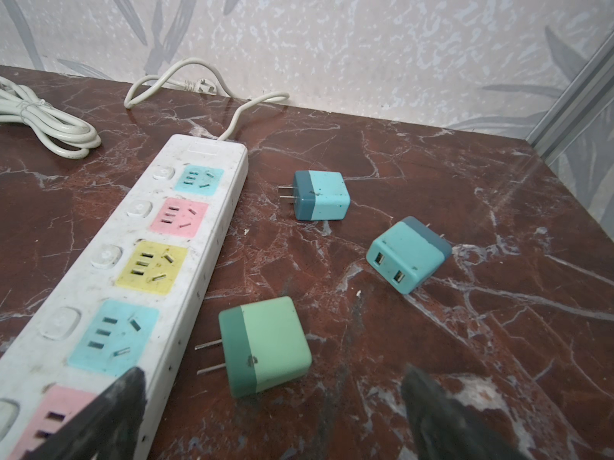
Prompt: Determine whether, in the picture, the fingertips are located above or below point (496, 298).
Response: Below.

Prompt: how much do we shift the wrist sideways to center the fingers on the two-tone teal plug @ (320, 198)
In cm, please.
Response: Right by 4.4 centimeters.

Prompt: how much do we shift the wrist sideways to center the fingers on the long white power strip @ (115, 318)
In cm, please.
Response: Left by 8.3 centimeters.

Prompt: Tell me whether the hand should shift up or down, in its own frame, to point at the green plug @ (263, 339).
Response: Down.

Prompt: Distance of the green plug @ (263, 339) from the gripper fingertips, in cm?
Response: 4.9 centimeters.

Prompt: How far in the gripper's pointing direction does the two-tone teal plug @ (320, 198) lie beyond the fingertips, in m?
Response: 0.147 meters.

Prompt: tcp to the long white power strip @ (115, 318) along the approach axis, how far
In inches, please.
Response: 1.8 inches.

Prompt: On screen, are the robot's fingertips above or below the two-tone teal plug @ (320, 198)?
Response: Below.

